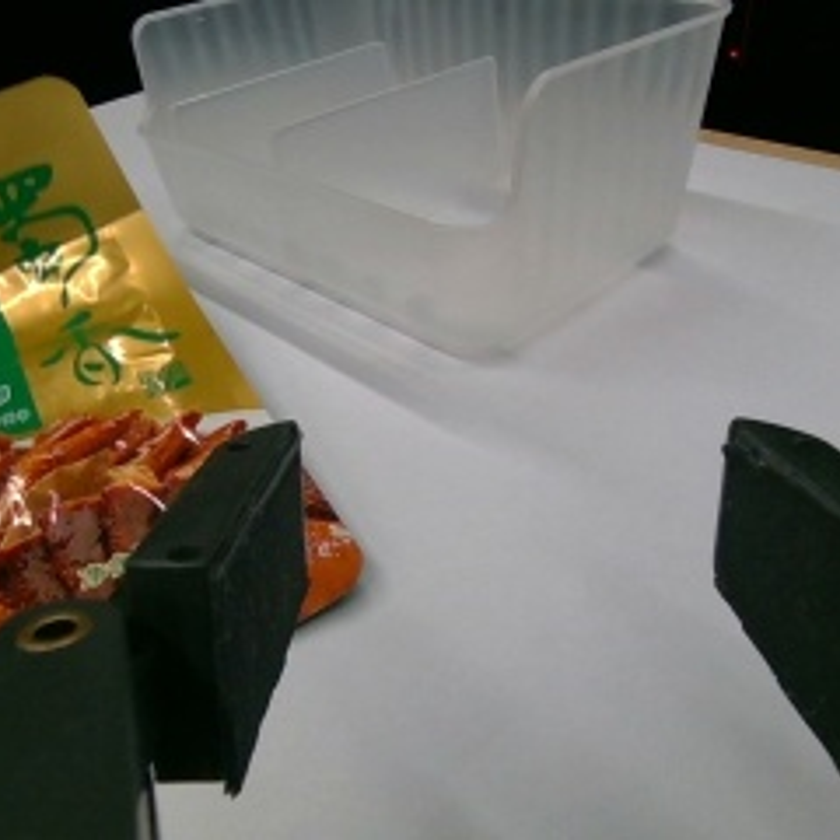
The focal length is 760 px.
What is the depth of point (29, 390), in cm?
24.2
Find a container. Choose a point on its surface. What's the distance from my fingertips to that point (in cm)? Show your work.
Where the fingertips would meet: at (506, 464), depth ≈ 11.2 cm
Container: at (425, 148), depth ≈ 33.7 cm
Ahead = object depth − fingertip depth = 33.7 − 11.2 = 22.5 cm
Right of the fingertips ≈ -1.8 cm
Down from the fingertips ≈ -12.7 cm
Distance = √(ahead² + right² + down²) = √(22.5² + (-1.8)² + (-12.7)²) = 25.9 cm
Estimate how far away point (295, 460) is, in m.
0.093
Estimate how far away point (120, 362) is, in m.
0.248
